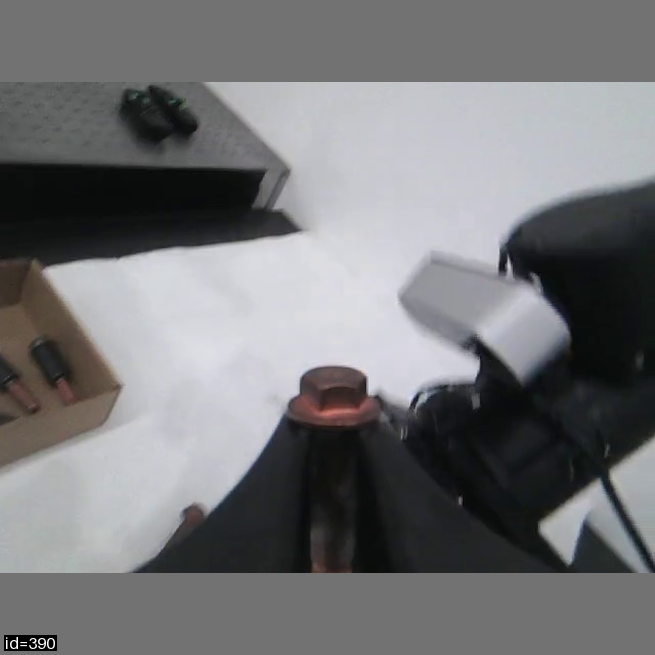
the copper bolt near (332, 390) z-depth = 10.4 cm
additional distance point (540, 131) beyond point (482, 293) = 38.3 cm
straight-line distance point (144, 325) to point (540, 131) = 50.7 cm
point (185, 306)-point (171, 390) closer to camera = point (171, 390)
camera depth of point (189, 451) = 46.0 cm
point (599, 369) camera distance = 23.7 cm
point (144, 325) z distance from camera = 54.9 cm
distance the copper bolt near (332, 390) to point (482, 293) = 13.7 cm
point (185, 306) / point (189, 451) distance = 19.9 cm
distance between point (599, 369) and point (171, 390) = 39.0 cm
